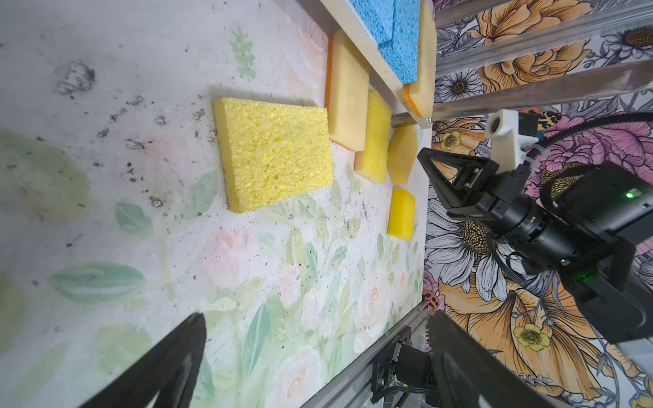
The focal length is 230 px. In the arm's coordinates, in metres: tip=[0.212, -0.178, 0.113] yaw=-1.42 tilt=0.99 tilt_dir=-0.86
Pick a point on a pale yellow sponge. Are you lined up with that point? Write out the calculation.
Pale yellow sponge: pixel (273, 138)
Spot straight below the gripper: (195, 275)
Gap right in the image ≈ 0.054 m
Gap up in the image ≈ 0.095 m
Image right, in the arm's axes = (cos(yaw), sin(yaw)) = (cos(-1.42), sin(-1.42)) = (0.150, -0.989)
Image up, in the arm's axes = (-sin(yaw), cos(yaw)) = (0.989, 0.150)
Move = gap right × image right + gap up × image up = 0.054 × (0.150, -0.989) + 0.095 × (0.989, 0.150) = (0.102, -0.039) m
Goal = tip + move = (0.212, -0.178) + (0.102, -0.039) = (0.314, -0.217) m
Distance to move = √(0.102² + (-0.039)²) = 0.109 m
Lined up (within 0.02 m)? 0.109 ≥ 0.02, so no
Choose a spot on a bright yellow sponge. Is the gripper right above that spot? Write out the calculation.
Bright yellow sponge: pixel (370, 163)
Spot straight below the gripper: (195, 275)
Gap right in the image ≈ 0.231 m
Gap up in the image ≈ 0.093 m
Image right, in the arm's axes = (cos(yaw), sin(yaw)) = (cos(-1.42), sin(-1.42)) = (0.150, -0.989)
Image up, in the arm's axes = (-sin(yaw), cos(yaw)) = (0.989, 0.150)
Move = gap right × image right + gap up × image up = 0.231 × (0.150, -0.989) + 0.093 × (0.989, 0.150) = (0.127, -0.215) m
Goal = tip + move = (0.212, -0.178) + (0.127, -0.215) = (0.339, -0.393) m
Distance to move = √(0.127² + (-0.215)²) = 0.250 m
Lined up (within 0.02 m)? 0.250 ≥ 0.02, so no
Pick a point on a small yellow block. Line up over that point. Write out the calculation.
Small yellow block: pixel (402, 206)
Spot straight below the gripper: (195, 275)
Gap right in the image ≈ 0.370 m
Gap up in the image ≈ 0.032 m
Image right, in the arm's axes = (cos(yaw), sin(yaw)) = (cos(-1.42), sin(-1.42)) = (0.150, -0.989)
Image up, in the arm's axes = (-sin(yaw), cos(yaw)) = (0.989, 0.150)
Move = gap right × image right + gap up × image up = 0.370 × (0.150, -0.989) + 0.032 × (0.989, 0.150) = (0.087, -0.361) m
Goal = tip + move = (0.212, -0.178) + (0.087, -0.361) = (0.299, -0.539) m
Distance to move = √(0.087² + (-0.361)²) = 0.371 m
Lined up already (within 0.02 m)? 0.371 ≥ 0.02, so no
